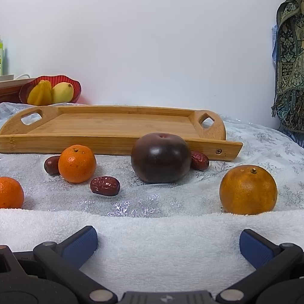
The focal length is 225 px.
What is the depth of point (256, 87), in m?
0.74
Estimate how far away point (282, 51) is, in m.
0.64
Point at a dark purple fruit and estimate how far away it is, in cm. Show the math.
Pixel: (160, 157)
Opposite edges: (130, 158), (191, 158)
Size in pixels = 191 - 130 = 61 px
Real size ≈ 6.3 cm
Distance = focal length · real size / size in pixels = 225 · 6.3 / 61 = 23.2 cm
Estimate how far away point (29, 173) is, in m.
0.23
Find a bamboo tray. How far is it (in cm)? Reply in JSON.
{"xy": [110, 127], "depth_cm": 37.3}
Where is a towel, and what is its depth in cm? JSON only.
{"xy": [170, 226], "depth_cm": 15.6}
